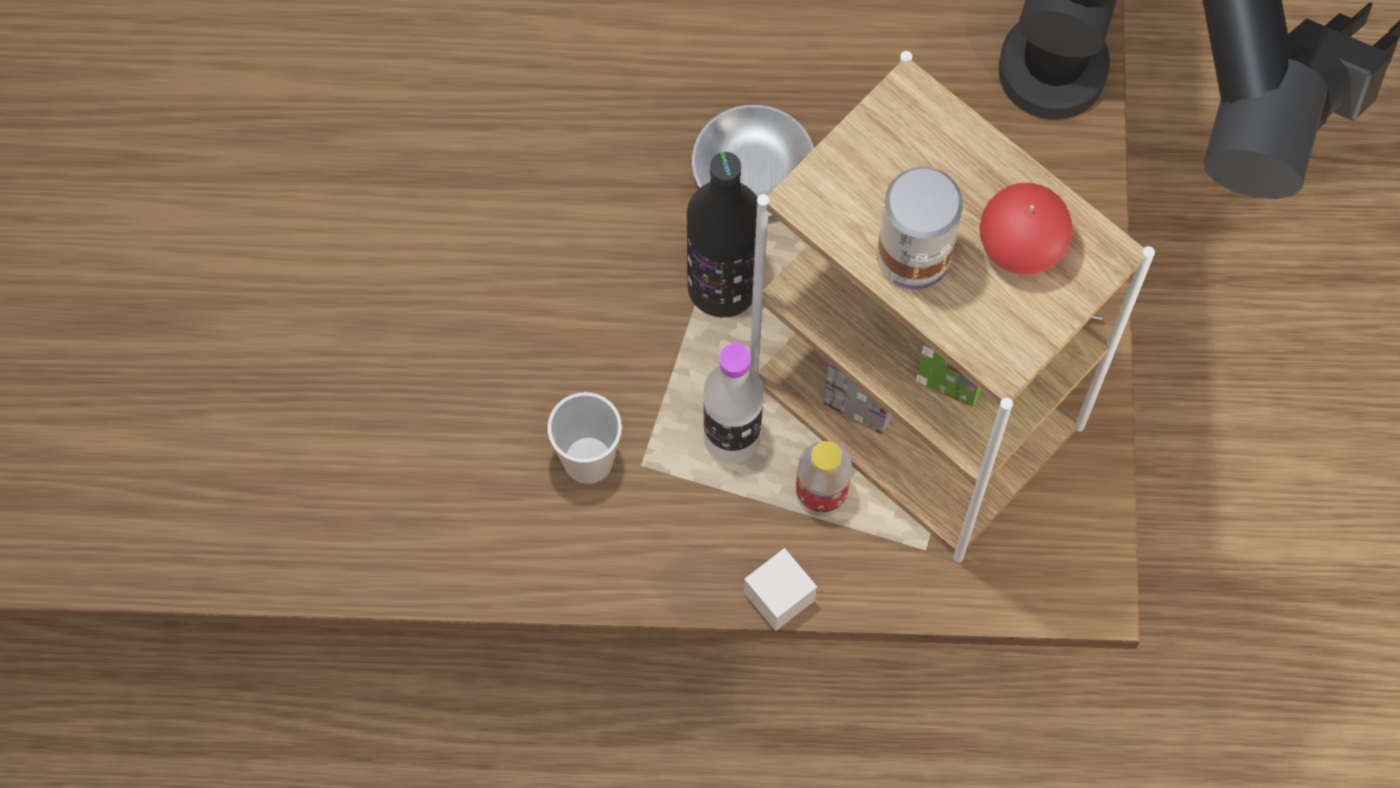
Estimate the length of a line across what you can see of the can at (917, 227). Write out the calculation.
Physical size ≈ 6.4 cm
Edges: (881, 221), (956, 234)
Size in the image = √((956 - 881)² + (234 - 221)²) = 76 px
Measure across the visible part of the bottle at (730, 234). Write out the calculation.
Physical size ≈ 6.8 cm
Edges: (687, 233), (755, 236)
Size in the image = √((755 - 687)² + (236 - 233)²) = 68 px
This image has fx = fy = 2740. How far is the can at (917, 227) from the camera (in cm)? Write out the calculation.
Depth = focal length · physical size / size in the image = 2740 · 6.4 / 76 = 230.7 cm
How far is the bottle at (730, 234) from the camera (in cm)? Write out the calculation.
Depth = focal length · physical size / size in the image = 2740 · 6.8 / 68 = 274.0 cm
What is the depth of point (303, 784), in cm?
335.9
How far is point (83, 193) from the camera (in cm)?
295.3
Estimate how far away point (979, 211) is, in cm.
243.4
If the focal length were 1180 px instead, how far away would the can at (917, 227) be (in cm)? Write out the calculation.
Depth = focal length · physical size / size in the image = 1180 · 6.4 / 76 = 99.4 cm
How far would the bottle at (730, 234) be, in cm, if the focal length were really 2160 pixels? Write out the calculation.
Depth = focal length · physical size / size in the image = 2160 · 6.8 / 68 = 216.0 cm
